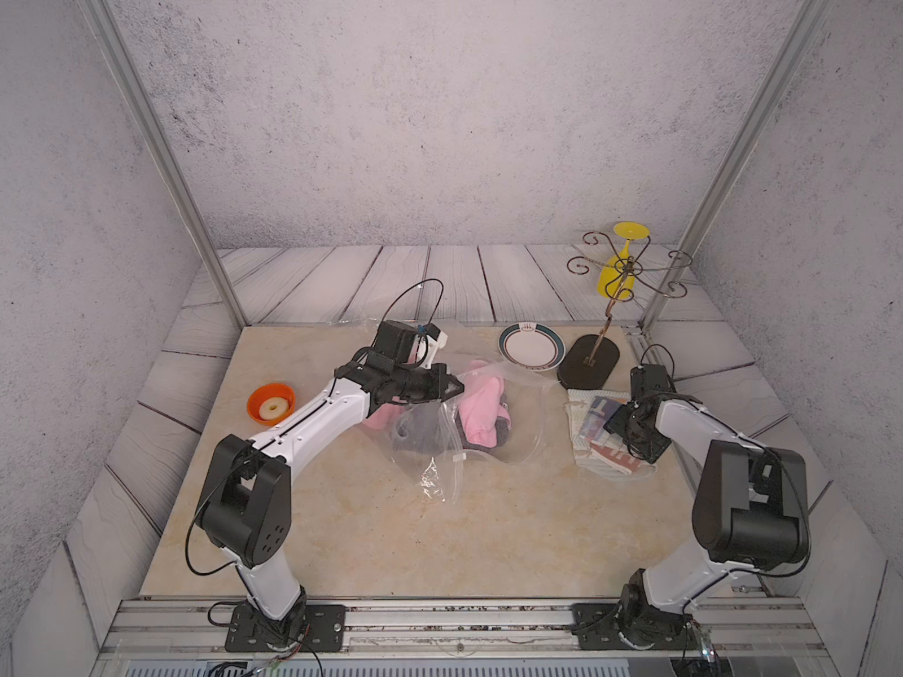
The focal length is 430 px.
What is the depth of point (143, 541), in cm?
83.2
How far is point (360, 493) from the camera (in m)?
0.918
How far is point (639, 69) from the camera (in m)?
0.795
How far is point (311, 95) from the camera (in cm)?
82.6
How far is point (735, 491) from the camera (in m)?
0.475
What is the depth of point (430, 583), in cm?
80.0
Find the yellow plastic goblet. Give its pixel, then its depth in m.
(617, 277), 0.891 m
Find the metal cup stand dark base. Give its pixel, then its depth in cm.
(596, 356), 111.1 cm
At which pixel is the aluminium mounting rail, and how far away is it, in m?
(783, 628), 0.756 m
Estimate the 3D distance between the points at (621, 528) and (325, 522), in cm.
60.1
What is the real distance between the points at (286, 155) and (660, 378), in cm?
87.2
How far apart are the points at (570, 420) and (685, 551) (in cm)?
45.7
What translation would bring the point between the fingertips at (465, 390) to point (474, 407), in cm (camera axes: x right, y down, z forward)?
2.4, 4.1, 5.7
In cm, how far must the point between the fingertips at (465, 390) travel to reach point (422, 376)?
12.0
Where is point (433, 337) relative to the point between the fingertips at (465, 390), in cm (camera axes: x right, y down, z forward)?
-6.5, -10.1, -4.1
